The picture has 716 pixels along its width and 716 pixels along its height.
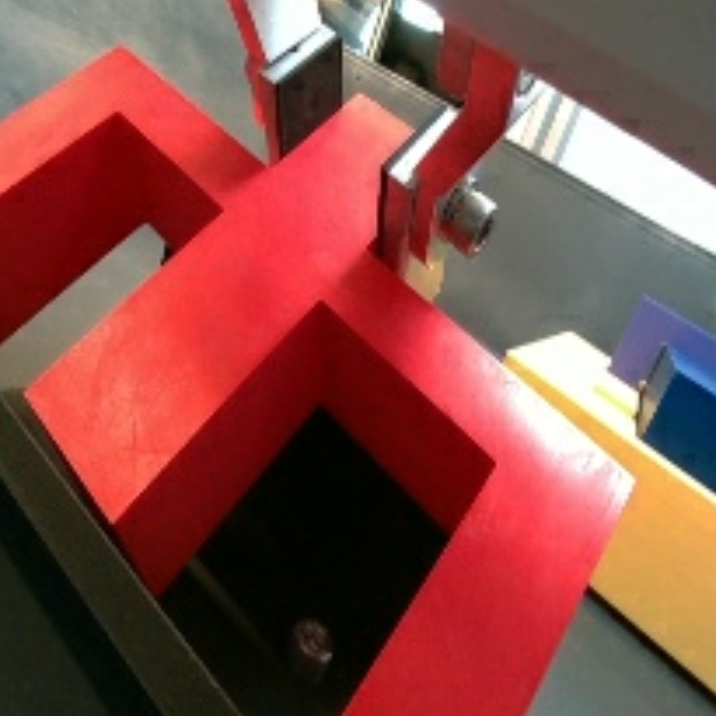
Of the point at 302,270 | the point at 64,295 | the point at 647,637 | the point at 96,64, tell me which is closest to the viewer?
the point at 302,270

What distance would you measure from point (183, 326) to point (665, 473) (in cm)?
20.4

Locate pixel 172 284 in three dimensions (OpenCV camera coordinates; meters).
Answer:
(-0.038, -0.011, 0.111)

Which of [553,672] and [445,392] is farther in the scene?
[553,672]

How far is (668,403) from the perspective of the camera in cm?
23.9

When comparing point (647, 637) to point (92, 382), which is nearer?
point (92, 382)

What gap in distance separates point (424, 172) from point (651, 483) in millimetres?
173

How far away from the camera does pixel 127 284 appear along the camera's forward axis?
0.26m

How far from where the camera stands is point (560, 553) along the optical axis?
0.300ft

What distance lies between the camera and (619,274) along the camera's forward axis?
0.52 meters

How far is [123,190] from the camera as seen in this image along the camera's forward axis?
0.15 m

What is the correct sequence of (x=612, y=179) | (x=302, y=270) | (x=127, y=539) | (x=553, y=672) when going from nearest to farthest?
1. (x=127, y=539)
2. (x=302, y=270)
3. (x=553, y=672)
4. (x=612, y=179)

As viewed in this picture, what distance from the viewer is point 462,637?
84 mm

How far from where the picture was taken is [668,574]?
8.99 inches

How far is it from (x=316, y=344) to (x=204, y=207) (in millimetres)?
39

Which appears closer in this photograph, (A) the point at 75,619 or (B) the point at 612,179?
(A) the point at 75,619

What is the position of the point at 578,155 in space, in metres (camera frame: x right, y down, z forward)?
(0.265, -0.184, 0.677)

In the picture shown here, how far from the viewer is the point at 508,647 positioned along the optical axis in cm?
8.4

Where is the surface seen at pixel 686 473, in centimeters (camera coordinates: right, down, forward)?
(13.8, 3.7, 23.7)

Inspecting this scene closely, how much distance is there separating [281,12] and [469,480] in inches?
3.58

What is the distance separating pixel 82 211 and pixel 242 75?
0.37 meters

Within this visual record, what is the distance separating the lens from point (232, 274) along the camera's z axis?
114 millimetres

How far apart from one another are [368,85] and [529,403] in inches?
22.44
